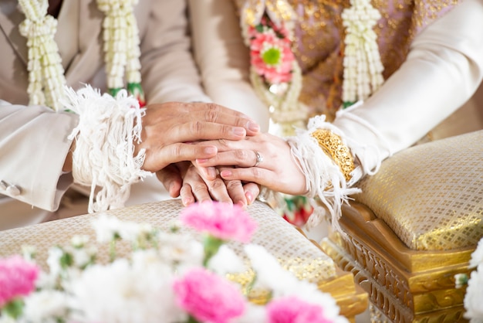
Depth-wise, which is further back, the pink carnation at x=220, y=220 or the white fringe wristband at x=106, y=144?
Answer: From the camera's viewpoint, the farther of the pink carnation at x=220, y=220 and the white fringe wristband at x=106, y=144 is the white fringe wristband.
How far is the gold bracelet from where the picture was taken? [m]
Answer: Relative to the camera, the gold bracelet sits at a depth of 1.106m.
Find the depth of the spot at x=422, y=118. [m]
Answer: In this image, the depth of the spot at x=422, y=118 is roughly 1.195m.
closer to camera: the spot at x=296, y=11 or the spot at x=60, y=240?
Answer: Of the two, the spot at x=296, y=11 and the spot at x=60, y=240, the one nearest the camera is the spot at x=60, y=240.
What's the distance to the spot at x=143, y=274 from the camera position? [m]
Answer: From the lens, the spot at x=143, y=274 is about 0.660m away.
